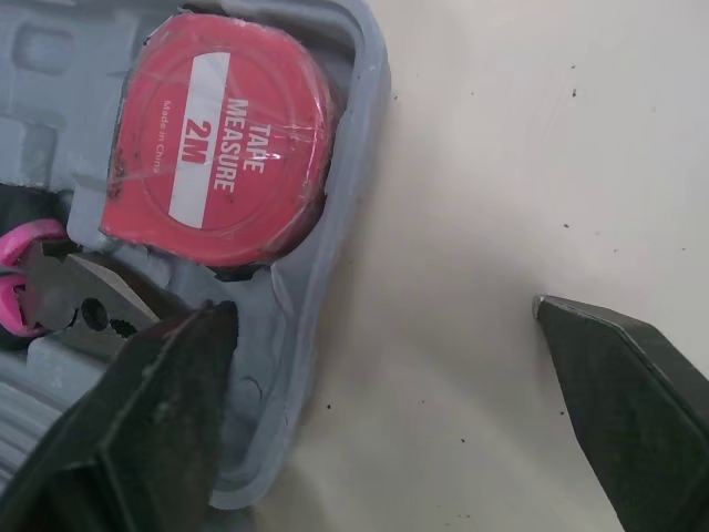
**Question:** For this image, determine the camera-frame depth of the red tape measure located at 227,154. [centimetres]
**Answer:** 9.5cm

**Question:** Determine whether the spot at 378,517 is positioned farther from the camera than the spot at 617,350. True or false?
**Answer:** True

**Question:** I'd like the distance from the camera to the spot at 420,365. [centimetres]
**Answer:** 10.6cm

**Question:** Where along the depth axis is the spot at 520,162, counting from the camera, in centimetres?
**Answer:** 9.8cm

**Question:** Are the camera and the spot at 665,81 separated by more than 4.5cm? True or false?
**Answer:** True

